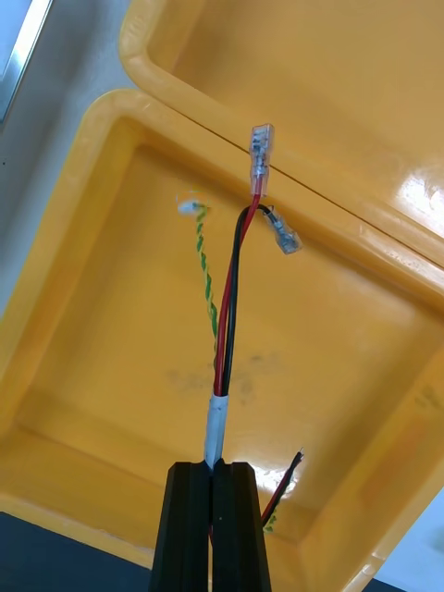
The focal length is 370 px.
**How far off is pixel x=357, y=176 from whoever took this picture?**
From the viewpoint of this photo, pixel x=357, y=176 is 0.276 m away.

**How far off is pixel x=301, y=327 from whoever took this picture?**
From the viewpoint of this photo, pixel x=301, y=327 is 0.306 m away.

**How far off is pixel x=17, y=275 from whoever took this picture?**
From the viewpoint of this photo, pixel x=17, y=275 is 0.292 m away.

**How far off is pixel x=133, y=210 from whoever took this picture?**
From the viewpoint of this photo, pixel x=133, y=210 is 0.279 m away.

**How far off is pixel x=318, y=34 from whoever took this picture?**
From the viewpoint of this photo, pixel x=318, y=34 is 0.252 m away.

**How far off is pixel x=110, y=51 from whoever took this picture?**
From the viewpoint of this photo, pixel x=110, y=51 is 0.254 m away.

